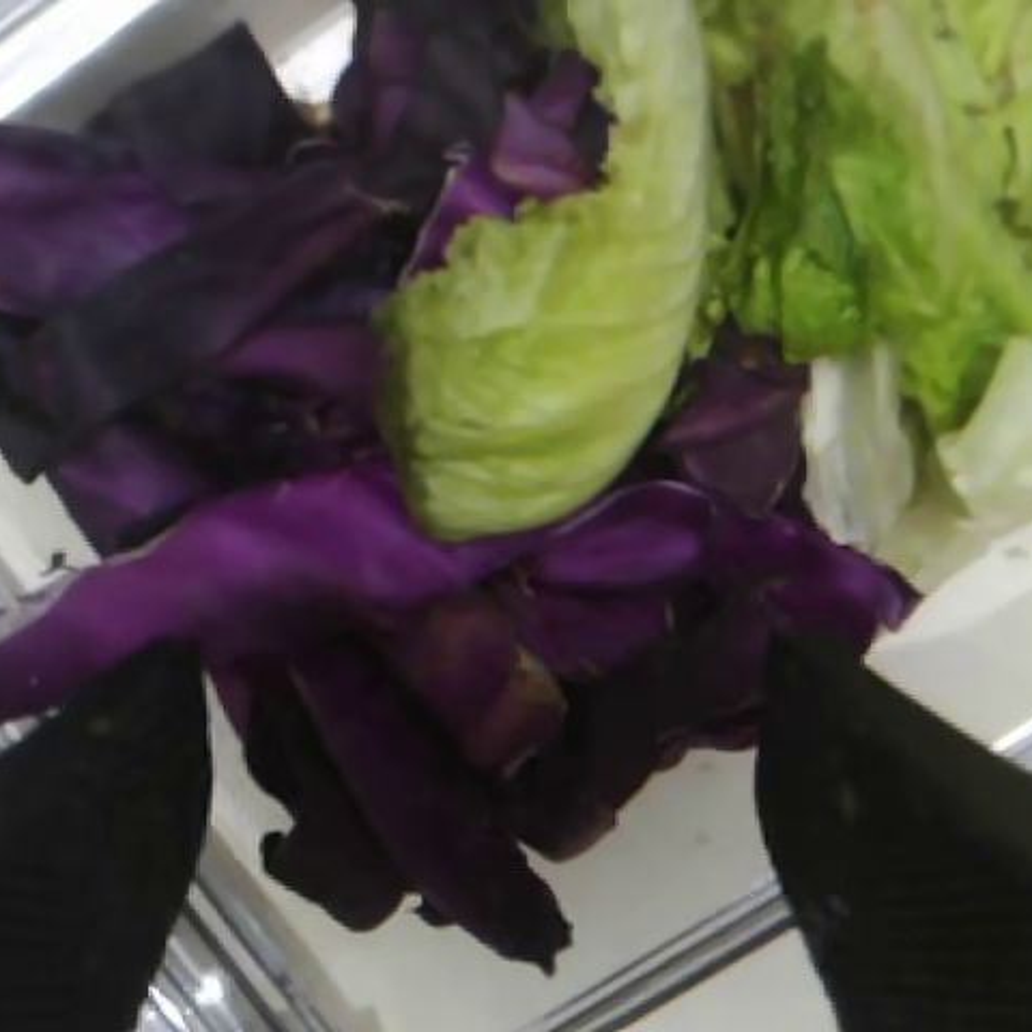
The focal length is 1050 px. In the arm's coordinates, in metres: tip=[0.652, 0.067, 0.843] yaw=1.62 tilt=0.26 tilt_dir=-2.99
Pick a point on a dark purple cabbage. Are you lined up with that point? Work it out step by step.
Dark purple cabbage: pixel (325, 581)
Where the gripper would land: (487, 683)
Error right in the image ≈ -0.019 m
Error up in the image ≈ 0.014 m
Image right, in the arm's axes = (cos(yaw), sin(yaw)) = (cos(1.62), sin(1.62)) = (-0.049, 0.999)
Image up, in the arm's axes = (-sin(yaw), cos(yaw)) = (-0.999, -0.049)
Move = error right × image right + error up × image up = -0.019 × (-0.049, 0.999) + 0.014 × (-0.999, -0.049) = (-0.013, -0.020) m
Target = tip + move = (0.652, 0.067) + (-0.013, -0.020) = (0.639, 0.047) m
Distance to move = √((-0.013)² + (-0.020)²) = 0.024 m
Lined up (within 0.02 m)? 0.024 ≥ 0.02, so no
